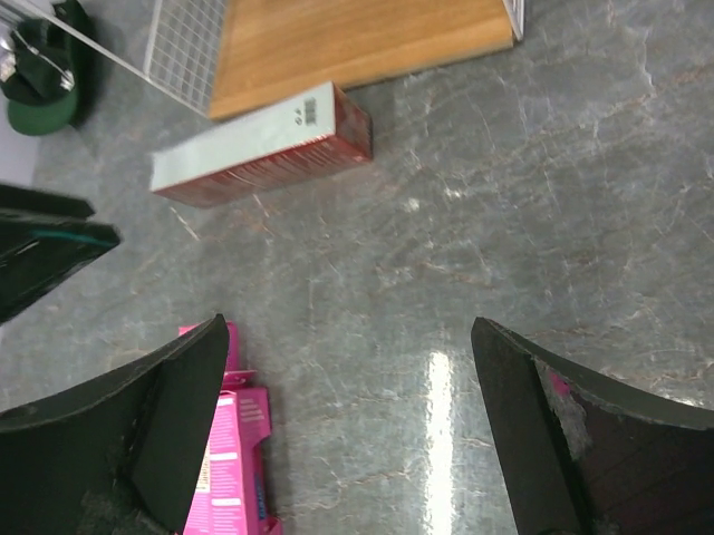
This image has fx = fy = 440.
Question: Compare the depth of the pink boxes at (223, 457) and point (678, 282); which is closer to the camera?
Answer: point (678, 282)

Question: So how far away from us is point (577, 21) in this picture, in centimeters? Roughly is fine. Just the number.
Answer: 28

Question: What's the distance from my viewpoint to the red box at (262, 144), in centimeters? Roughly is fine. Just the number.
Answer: 32

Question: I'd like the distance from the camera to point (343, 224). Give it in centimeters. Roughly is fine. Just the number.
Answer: 34

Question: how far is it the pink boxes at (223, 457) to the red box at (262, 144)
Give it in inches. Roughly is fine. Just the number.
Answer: 9

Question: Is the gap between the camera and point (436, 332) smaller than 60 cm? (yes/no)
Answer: yes

